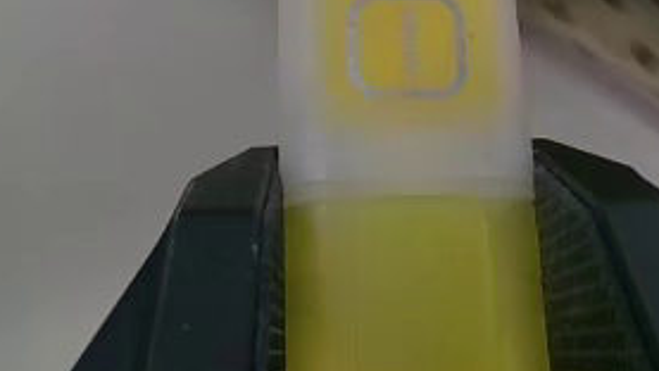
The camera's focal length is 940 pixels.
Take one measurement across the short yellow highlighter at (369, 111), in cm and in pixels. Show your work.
Actual span ≈ 2.3 cm
Opposite edges: (283, 113), (521, 109)
Span in pixels = √((521 - 283)² + (113 - 109)²) = 238 px
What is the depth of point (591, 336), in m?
0.07
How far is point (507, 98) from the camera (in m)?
0.09
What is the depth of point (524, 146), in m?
0.09
